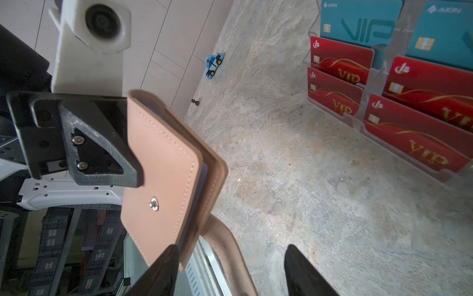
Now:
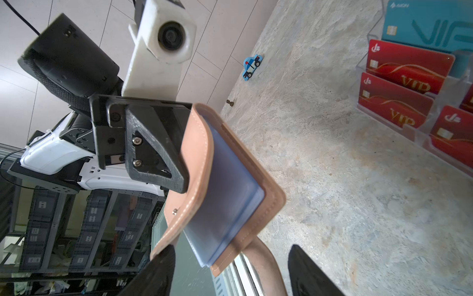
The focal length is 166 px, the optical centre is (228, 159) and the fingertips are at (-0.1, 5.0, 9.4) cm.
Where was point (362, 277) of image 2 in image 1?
[320, 255]
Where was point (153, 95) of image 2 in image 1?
[93, 91]
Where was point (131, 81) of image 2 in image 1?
[61, 74]
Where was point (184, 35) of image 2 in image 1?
[118, 20]
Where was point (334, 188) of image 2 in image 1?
[293, 176]
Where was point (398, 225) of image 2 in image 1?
[346, 204]
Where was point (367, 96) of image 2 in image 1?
[314, 89]
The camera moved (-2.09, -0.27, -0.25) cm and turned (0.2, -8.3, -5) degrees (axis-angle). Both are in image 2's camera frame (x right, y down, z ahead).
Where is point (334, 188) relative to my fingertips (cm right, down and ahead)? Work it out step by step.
Match in image 1: (293, 176)
Lens distortion: small
Without the rotation = (293, 176) rotated by (-0.2, 8.3, 5) degrees = (321, 185)
Parallax in x = 321 - 334 = -13 px
Pixels from centre = 321 - 228 = 93 px
Depth = (focal length * move right - pixels from centre * move ahead) / parallax = (166 * (-2.09) - 93 * (-0.25)) / (-13) = (-346.94 - (-23.25)) / (-13) = -323.69 / (-13) = 24.9 cm
Right of the camera ~ 15.9 cm
Down from the camera ~ 4.1 cm
Offset = (right, down, depth) - fingertips = (15.9, 4.1, 24.9) - (-0.1, 5.0, 9.4) = (16.0, -0.9, 15.5) cm
Is that point where the fingertips would close? no
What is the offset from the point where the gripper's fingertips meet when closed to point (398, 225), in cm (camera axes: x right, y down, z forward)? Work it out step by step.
Match in image 1: (346, 204)
Lens distortion: small
Without the rotation = (346, 204) rotated by (-0.2, 8.3, 5) degrees = (382, 223)
Parallax in x = 382 - 398 = -16 px
Pixels from centre = 382 - 228 = 154 px
Depth = (focal length * move right - pixels from centre * move ahead) / parallax = (166 * (-2.09) - 154 * (-0.25)) / (-16) = (-346.94 - (-38.5)) / (-16) = -308.44 / (-16) = 19.3 cm
Right of the camera ~ 19.9 cm
Down from the camera ~ 7.1 cm
Offset = (right, down, depth) - fingertips = (19.9, 7.1, 19.3) - (-0.1, 5.0, 9.4) = (20.0, 2.1, 9.9) cm
Is that point where the fingertips would close? no
